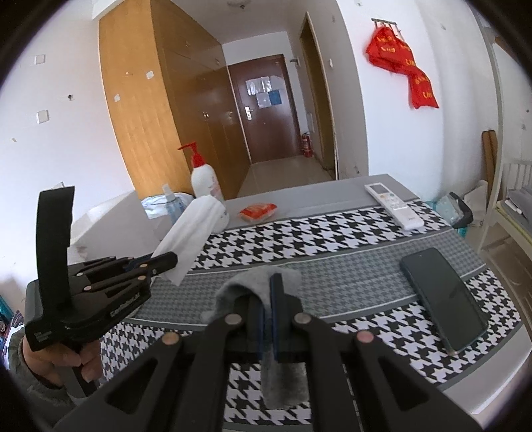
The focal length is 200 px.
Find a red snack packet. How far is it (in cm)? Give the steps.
Position in the image: (258, 211)
Edge pixels: (240, 217), (276, 208)
Apparent size = sqrt((276 - 240)^2 + (217 - 208)^2) = 37 px
True size: about 8.4 cm
Depth = focal length * true size / apparent size = 200 * 8.4 / 37 = 45.4 cm
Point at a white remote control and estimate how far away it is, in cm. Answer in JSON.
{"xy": [392, 206], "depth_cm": 33.6}
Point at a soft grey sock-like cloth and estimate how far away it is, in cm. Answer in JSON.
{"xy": [263, 282], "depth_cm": 10.0}
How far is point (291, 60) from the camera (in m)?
2.476
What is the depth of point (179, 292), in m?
0.300
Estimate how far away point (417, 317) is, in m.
0.172
